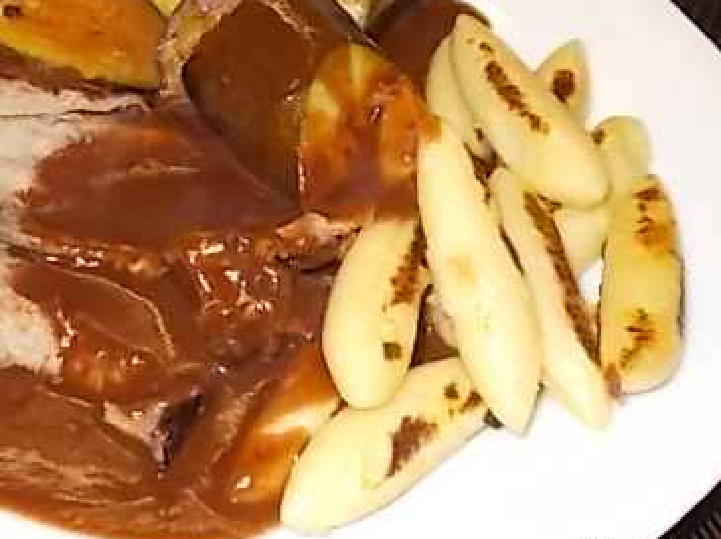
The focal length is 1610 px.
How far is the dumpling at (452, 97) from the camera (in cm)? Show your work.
Endpoints: (444, 37), (488, 160)
Actual size ≈ 3.0 cm
Apparent size = √((488 - 444)² + (160 - 37)²) = 131 px
Distance = focal length × actual size / apparent size = 1610 × 3.0 / 131 = 36.9 cm
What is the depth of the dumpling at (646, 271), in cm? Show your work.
Endpoints: (643, 178), (643, 392)
Actual size ≈ 4.3 cm
Apparent size = 392 - 178 = 214 px
Distance = focal length × actual size / apparent size = 1610 × 4.3 / 214 = 32.4 cm
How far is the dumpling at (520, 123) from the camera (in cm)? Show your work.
Endpoints: (451, 35), (607, 197)
Actual size ≈ 4.8 cm
Apparent size = √((607 - 451)² + (197 - 35)²) = 225 px
Distance = focal length × actual size / apparent size = 1610 × 4.8 / 225 = 34.3 cm
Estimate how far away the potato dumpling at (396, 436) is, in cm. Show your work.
Endpoints: (280, 513), (480, 397)
Actual size ≈ 4.3 cm
Apparent size = √((480 - 280)² + (513 - 397)²) = 231 px
Distance = focal length × actual size / apparent size = 1610 × 4.3 / 231 = 30.0 cm
